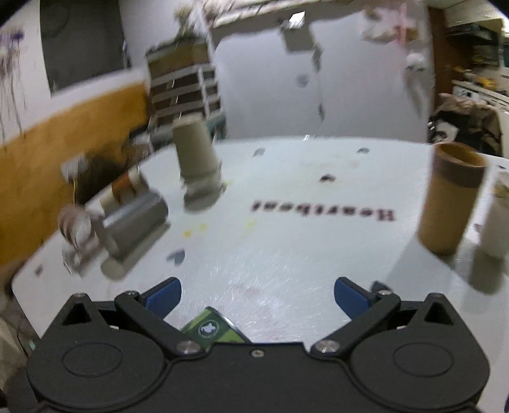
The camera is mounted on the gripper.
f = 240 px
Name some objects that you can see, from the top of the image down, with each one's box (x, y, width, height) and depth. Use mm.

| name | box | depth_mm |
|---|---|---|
| beige paper cup | [173, 113, 47, 67] | 389 |
| brown cylindrical cup | [418, 142, 68, 113] | 165 |
| brown and white cup | [100, 166, 49, 48] | 392 |

